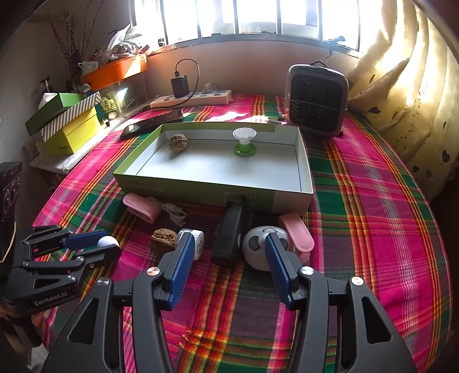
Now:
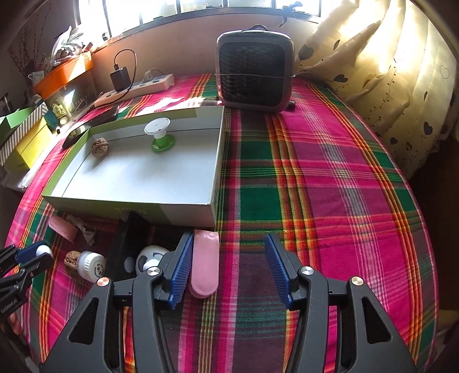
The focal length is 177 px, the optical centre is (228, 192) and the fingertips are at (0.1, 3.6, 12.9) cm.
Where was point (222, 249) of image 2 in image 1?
[310, 231]
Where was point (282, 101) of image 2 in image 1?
[336, 129]
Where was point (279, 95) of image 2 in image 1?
[335, 124]
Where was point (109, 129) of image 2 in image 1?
[184, 129]
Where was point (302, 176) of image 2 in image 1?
[356, 187]
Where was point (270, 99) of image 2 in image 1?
[327, 126]
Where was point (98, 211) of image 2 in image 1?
[192, 195]
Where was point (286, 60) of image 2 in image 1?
[343, 95]
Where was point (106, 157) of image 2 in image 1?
[183, 152]
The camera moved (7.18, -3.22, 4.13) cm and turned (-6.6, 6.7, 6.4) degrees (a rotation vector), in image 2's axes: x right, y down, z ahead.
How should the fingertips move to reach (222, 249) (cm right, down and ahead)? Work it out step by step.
Same point in image 1: (310, 231)
Lens distortion: too large to triangulate
Estimated depth: about 13.5 cm
Right of the camera: about -0.4 cm
Down from the camera: about 4.5 cm
Offset = (right, down, depth) - fingertips = (-0.4, 4.5, 13.5) - (0.1, 3.6, 12.9) = (-0.5, 0.9, 0.6) cm
Would closing now pinch that exact spot? yes
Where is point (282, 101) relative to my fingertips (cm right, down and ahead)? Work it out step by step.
Same point in image 1: (336, 129)
Lens distortion: too large to triangulate
Estimated depth: about 22.5 cm
Right of the camera: about 7.9 cm
Down from the camera: about -13.3 cm
Offset = (right, down, depth) - fingertips = (7.9, -13.3, 22.5) - (0.1, 3.6, 12.9) = (7.8, -16.9, 9.6) cm
Would closing now pinch that exact spot? no
